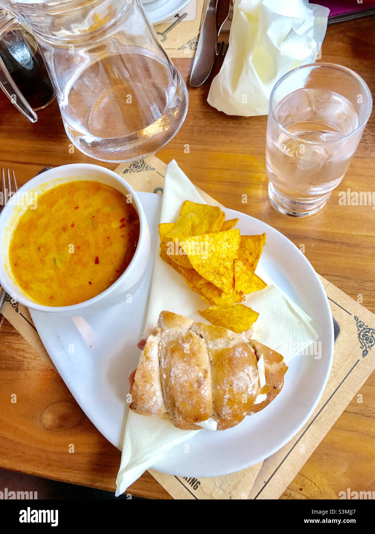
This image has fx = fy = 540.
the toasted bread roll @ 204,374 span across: 3 in
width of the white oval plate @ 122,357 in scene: 9 in
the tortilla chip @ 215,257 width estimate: 2 in
